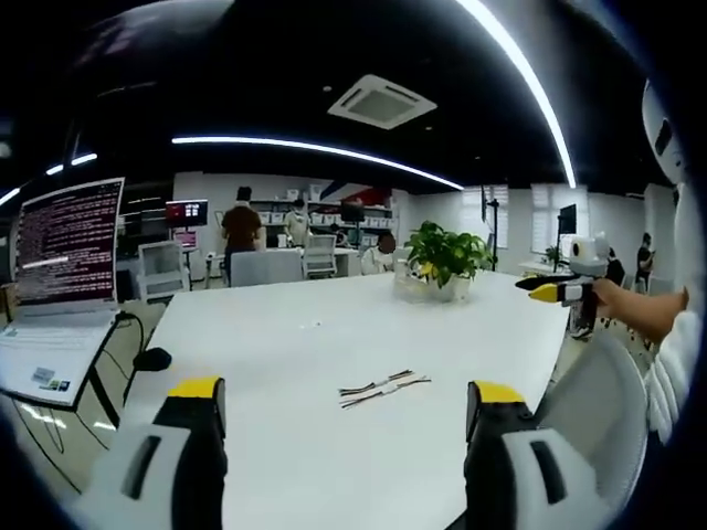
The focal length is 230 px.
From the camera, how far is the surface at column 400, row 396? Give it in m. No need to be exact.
~0.4m
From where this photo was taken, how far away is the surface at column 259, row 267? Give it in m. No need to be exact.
~1.4m
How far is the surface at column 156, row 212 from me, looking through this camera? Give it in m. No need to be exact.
~3.0m
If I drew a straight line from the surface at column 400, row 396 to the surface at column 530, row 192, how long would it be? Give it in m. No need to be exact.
~5.8m
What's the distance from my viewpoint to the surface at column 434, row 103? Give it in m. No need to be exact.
~2.0m
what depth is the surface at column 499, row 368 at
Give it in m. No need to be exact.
~0.4m
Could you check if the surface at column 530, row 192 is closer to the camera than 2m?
nope
